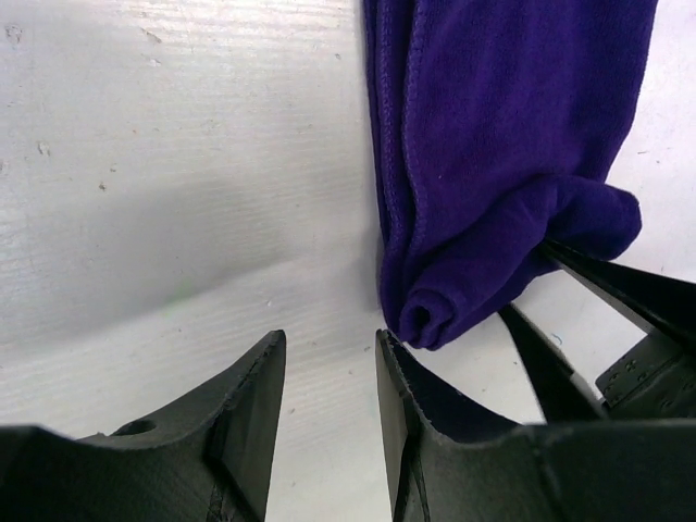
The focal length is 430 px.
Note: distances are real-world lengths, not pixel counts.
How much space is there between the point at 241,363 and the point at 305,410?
0.12 metres

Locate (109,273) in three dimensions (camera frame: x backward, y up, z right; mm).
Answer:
(-148, -3, -87)

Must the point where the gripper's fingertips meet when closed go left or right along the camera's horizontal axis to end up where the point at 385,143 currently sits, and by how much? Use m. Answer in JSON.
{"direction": "right", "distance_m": 0.021}

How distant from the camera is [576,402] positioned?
0.17 metres

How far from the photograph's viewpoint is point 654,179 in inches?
12.00

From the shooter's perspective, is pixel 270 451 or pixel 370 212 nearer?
pixel 270 451

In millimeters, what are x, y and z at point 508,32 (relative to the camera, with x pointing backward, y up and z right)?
(-179, 99, 65)

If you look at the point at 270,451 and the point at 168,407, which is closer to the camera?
the point at 168,407

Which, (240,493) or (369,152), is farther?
(369,152)

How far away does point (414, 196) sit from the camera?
0.18 metres

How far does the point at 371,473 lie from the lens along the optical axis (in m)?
0.28

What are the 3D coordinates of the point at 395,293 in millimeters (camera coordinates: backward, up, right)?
(-202, -14, 19)

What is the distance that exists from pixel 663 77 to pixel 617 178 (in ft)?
0.21

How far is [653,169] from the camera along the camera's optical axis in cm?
29.8

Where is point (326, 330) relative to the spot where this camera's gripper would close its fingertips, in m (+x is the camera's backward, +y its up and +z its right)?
(-0.059, -0.008, -0.006)

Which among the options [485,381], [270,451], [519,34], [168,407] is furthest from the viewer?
[485,381]

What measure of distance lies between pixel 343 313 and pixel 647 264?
29.2 centimetres

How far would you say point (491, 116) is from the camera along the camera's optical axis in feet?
0.62

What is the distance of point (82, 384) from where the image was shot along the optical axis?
0.521ft

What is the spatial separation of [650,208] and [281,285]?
29.4 cm

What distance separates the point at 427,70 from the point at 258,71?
0.07 metres

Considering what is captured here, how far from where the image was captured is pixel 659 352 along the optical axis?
183 mm

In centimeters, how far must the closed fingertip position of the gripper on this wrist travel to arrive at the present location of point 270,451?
4.5

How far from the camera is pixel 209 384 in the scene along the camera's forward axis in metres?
0.10

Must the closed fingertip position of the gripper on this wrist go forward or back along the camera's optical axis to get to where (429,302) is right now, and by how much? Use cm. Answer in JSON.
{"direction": "forward", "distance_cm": 3.4}

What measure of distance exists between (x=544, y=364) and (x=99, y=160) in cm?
19.2

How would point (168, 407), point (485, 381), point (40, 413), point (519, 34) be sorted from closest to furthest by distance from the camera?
1. point (168, 407)
2. point (40, 413)
3. point (519, 34)
4. point (485, 381)
